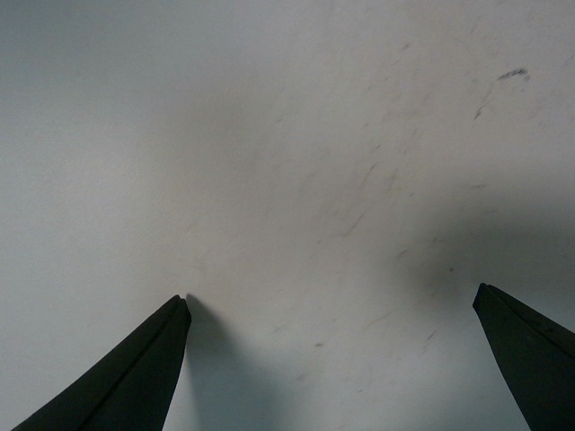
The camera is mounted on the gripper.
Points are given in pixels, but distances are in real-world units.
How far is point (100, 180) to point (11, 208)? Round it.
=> 3 cm
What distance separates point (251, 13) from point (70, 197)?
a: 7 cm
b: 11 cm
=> a: 7 cm
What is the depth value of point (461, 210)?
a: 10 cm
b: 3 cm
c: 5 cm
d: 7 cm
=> a: 10 cm
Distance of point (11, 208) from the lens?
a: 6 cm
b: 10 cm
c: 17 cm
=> b: 10 cm
